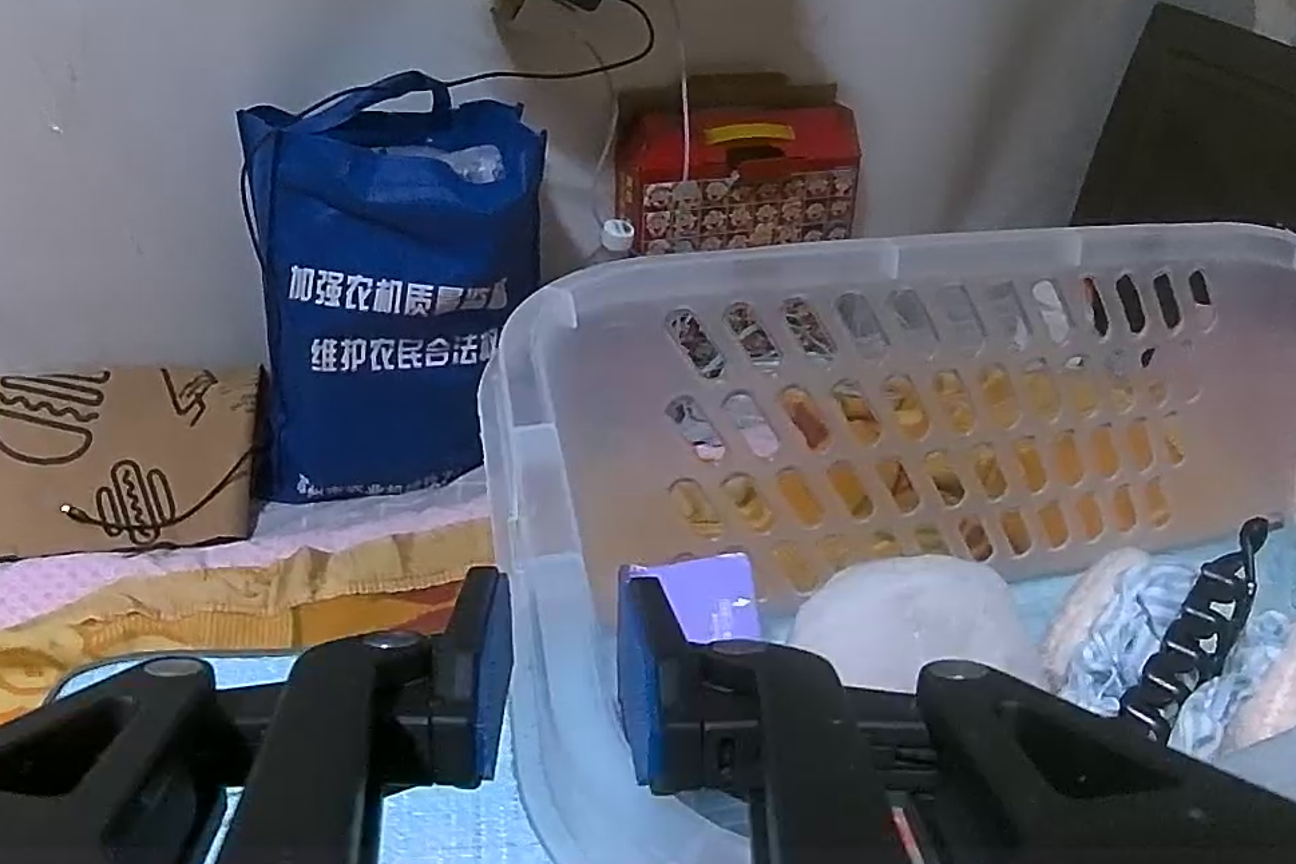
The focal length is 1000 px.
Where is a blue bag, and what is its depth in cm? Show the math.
Pixel: (392, 282)
Edges: (263, 294), (539, 273)
Size in the image = √((539 - 263)² + (294 - 273)²) = 277 px
True size ≈ 23.9 cm
Depth = focal length · true size / size in the image = 1000 · 23.9 / 277 = 86.3 cm
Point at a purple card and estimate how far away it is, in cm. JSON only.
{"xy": [716, 581], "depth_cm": 24.9}
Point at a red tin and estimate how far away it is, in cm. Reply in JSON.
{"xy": [742, 159], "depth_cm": 97.2}
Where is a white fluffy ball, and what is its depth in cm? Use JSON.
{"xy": [910, 610], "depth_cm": 22.2}
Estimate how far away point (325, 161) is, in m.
0.784
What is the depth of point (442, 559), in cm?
72.9
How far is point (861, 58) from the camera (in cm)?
100.9
